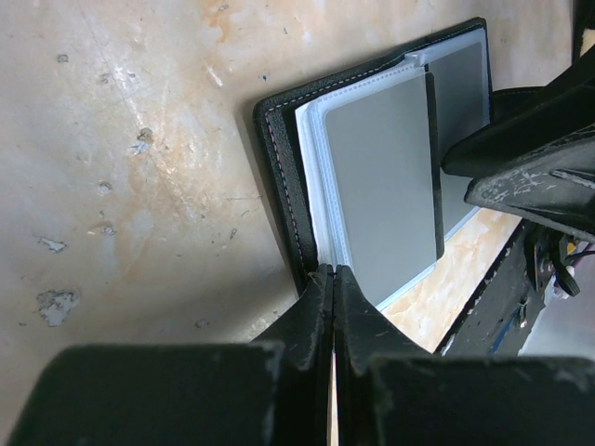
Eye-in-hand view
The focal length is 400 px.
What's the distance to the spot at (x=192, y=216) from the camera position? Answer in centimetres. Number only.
11.5
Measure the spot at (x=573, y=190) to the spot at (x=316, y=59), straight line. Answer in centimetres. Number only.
12.3
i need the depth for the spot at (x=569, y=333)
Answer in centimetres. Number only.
47.8
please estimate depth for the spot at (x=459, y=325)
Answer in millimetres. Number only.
253
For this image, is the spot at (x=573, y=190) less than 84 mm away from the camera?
No.
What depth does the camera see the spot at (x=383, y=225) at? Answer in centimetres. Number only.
16.1
